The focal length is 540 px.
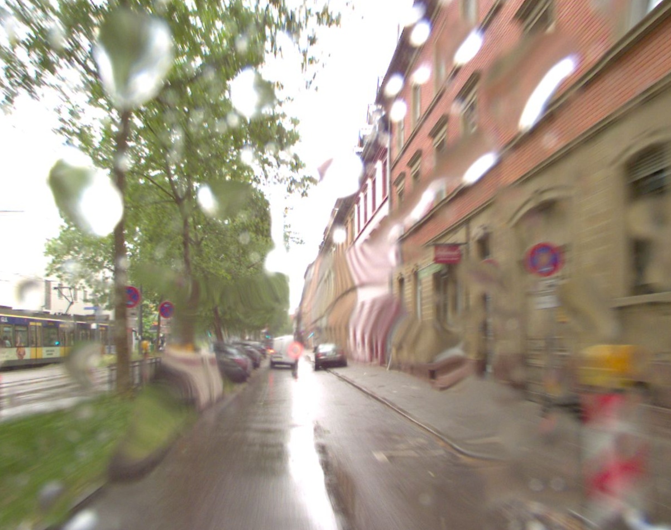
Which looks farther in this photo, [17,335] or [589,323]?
[17,335]

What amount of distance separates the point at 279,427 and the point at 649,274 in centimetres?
668

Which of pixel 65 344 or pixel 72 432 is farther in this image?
pixel 65 344

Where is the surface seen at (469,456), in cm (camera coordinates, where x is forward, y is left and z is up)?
(713, -172, -251)

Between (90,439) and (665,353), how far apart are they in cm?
760

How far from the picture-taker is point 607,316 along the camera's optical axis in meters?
8.87

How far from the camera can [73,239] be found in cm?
3574

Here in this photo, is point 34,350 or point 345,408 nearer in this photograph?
point 345,408

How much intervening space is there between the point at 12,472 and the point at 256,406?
24.9 ft

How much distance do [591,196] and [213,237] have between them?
19853 mm

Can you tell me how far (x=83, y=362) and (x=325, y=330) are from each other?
112 feet

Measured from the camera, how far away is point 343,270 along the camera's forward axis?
44230mm

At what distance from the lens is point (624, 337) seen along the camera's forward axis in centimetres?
848

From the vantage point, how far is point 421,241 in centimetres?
2026

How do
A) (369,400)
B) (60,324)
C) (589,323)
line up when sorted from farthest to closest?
(60,324), (369,400), (589,323)

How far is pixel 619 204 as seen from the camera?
29.2 feet

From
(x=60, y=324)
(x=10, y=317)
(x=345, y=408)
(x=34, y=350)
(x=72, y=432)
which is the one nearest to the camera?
(x=72, y=432)

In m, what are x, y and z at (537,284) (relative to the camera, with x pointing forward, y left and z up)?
(9.53, -3.26, -0.38)

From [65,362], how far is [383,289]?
68.3 feet

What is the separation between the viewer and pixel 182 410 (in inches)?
416

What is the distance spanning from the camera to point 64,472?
4905mm

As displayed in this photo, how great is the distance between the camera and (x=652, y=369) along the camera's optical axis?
25.4ft

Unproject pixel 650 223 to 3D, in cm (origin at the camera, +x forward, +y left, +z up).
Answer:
(889, -459, 53)
